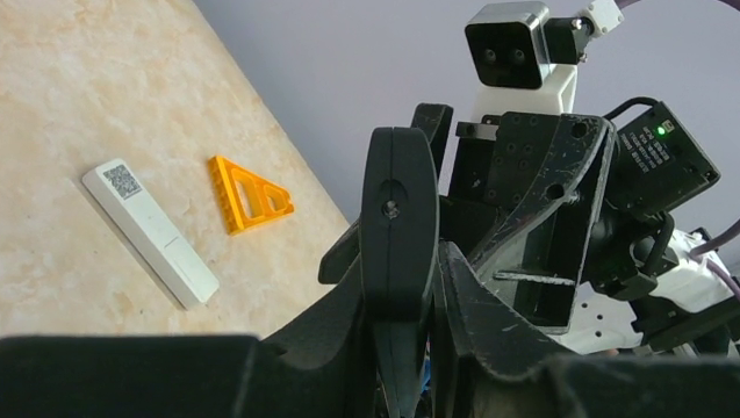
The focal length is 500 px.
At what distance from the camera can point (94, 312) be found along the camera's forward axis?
40.4 centimetres

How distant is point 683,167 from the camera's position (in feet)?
0.882

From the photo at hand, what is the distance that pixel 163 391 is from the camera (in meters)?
0.034

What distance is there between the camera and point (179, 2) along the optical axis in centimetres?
71.4

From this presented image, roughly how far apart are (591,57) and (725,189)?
12.49 inches

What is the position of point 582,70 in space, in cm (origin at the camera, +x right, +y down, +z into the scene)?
(32.6, -21.2, 73.4)

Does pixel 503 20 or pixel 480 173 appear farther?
pixel 480 173

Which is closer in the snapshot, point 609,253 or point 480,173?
point 480,173

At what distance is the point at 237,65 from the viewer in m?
0.829

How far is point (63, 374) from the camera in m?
0.035

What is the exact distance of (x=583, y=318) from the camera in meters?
0.553

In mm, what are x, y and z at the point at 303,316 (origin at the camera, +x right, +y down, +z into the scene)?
(-12, 20, 94)

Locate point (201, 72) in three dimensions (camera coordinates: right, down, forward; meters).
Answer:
(-0.224, -0.183, 0.683)

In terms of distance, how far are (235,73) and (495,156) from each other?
59.0cm

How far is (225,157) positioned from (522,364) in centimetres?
61.2

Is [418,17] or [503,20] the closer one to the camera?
[503,20]

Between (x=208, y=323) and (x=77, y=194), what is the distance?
162 millimetres

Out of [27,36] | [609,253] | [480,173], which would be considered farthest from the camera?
[27,36]

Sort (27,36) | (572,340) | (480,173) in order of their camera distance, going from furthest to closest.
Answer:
(572,340)
(27,36)
(480,173)

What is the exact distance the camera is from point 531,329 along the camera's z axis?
0.291 feet

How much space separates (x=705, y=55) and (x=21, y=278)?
2.797 ft

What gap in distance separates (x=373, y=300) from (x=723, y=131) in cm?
85.4

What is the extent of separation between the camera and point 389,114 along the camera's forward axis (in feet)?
2.687
